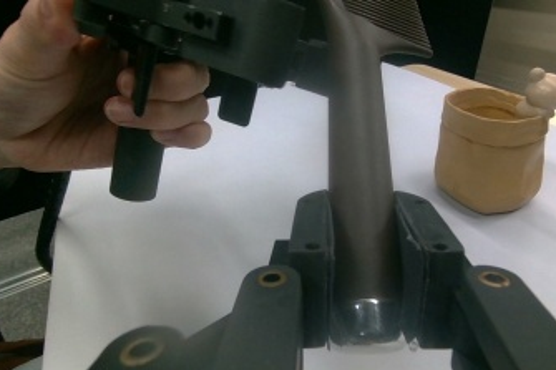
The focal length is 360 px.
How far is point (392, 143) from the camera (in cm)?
39.2
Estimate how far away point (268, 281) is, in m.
0.066
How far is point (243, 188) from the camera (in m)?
0.340
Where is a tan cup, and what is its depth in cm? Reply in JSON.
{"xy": [488, 171], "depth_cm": 26.6}
